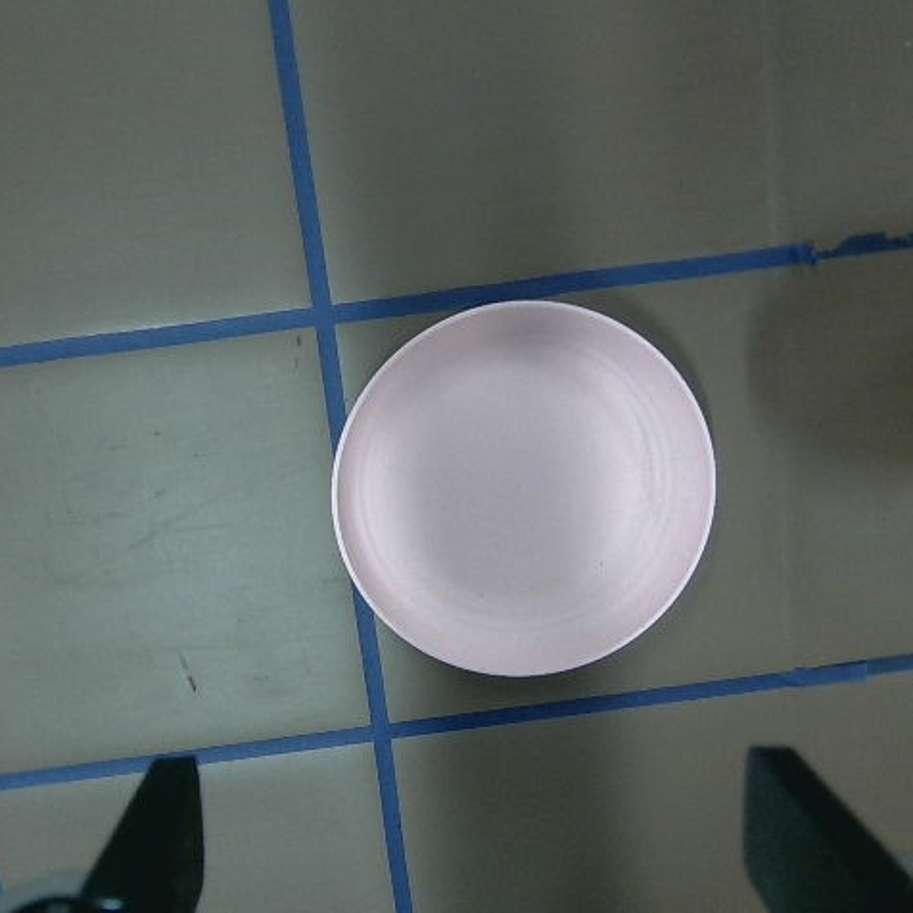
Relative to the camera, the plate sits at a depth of 48.3 cm.
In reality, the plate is 20.0 cm wide.
